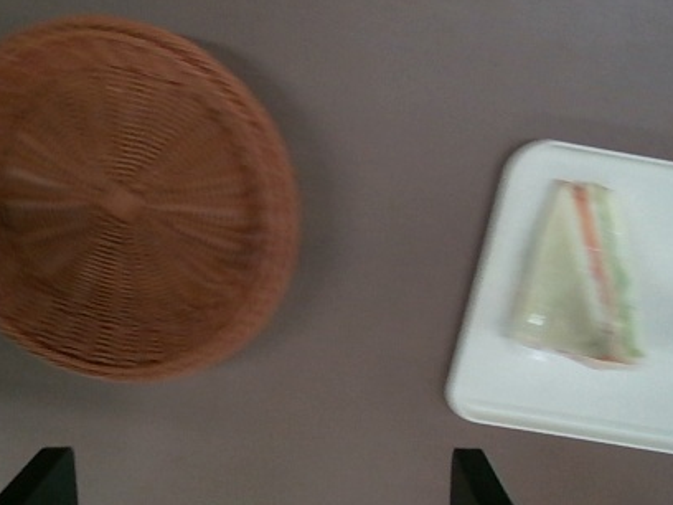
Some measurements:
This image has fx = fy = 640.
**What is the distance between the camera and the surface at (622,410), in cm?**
59.6

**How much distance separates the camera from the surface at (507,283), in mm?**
560

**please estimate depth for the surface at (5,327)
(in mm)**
530

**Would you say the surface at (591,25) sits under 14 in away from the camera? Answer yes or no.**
No

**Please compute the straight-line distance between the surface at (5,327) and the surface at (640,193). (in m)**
0.542

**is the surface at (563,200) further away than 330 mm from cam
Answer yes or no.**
Yes

